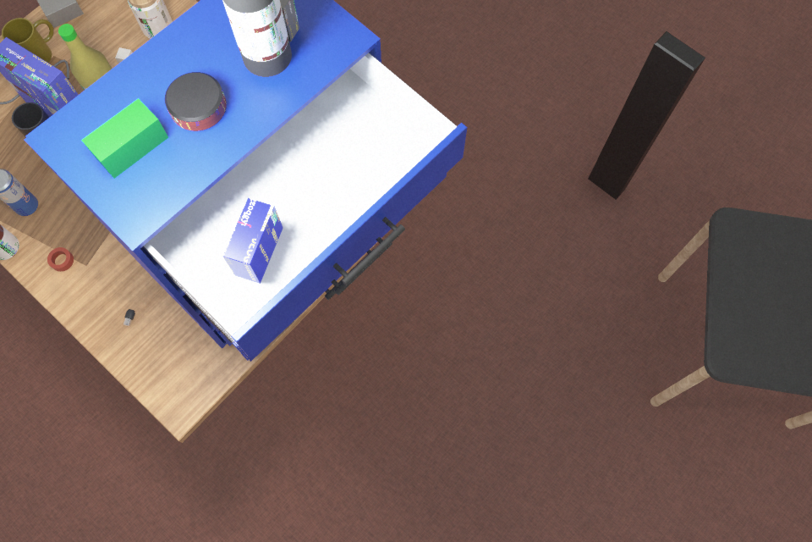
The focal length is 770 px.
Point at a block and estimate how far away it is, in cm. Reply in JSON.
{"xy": [125, 138], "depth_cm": 109.0}
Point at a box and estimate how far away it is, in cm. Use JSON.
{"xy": [35, 78], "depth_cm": 159.8}
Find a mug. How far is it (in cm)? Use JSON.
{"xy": [30, 36], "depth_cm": 176.9}
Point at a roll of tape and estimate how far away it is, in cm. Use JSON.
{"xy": [56, 254], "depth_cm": 168.2}
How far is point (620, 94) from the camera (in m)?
2.551
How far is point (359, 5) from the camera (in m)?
2.671
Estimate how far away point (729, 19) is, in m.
2.653
